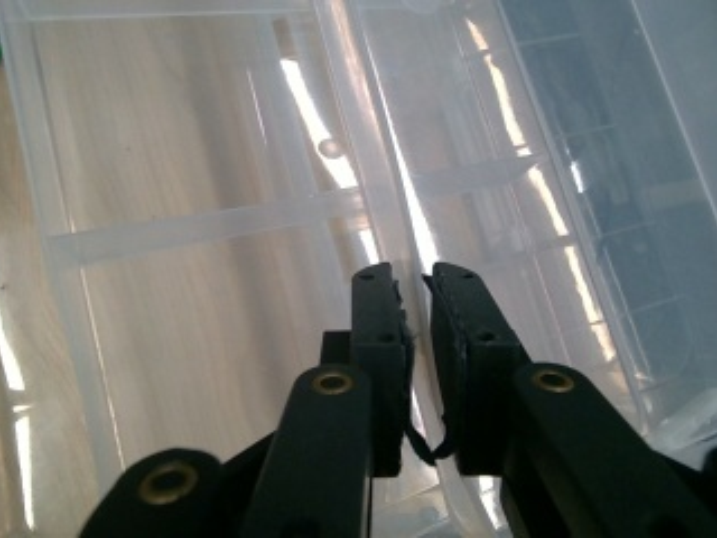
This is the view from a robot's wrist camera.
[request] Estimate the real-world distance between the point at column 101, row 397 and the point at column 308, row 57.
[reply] About 235 mm.
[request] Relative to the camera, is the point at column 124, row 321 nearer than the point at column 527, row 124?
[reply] Yes.
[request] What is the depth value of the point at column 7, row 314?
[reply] About 242 mm.
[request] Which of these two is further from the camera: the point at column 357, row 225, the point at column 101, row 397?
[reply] The point at column 357, row 225.
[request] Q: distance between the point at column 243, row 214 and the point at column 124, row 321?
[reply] About 85 mm.
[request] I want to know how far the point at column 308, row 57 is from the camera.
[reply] About 317 mm.
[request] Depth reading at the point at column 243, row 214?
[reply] About 284 mm.
